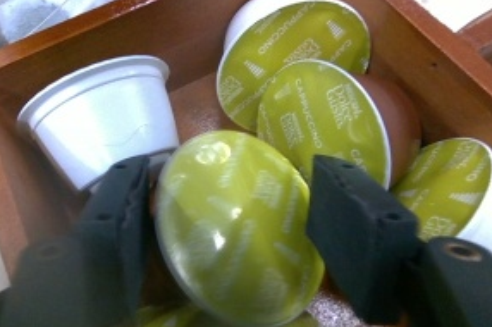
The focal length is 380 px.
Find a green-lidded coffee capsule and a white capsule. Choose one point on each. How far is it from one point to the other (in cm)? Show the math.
Green-lidded coffee capsule: pixel (233, 226), depth ~ 8.3 cm
White capsule: pixel (102, 119), depth ~ 10.6 cm
Difference in the image plane ~ 4.4 cm
Depth difference = 10.6 - 8.3 = 2.3 cm
Straight-line distance = sqrt(difference in the image plane**2 + depth difference**2) = sqrt(4.4**2 + 2.3**2) = 5.0 cm
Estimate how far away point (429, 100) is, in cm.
11.3
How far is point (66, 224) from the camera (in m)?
0.129
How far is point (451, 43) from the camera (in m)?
0.103
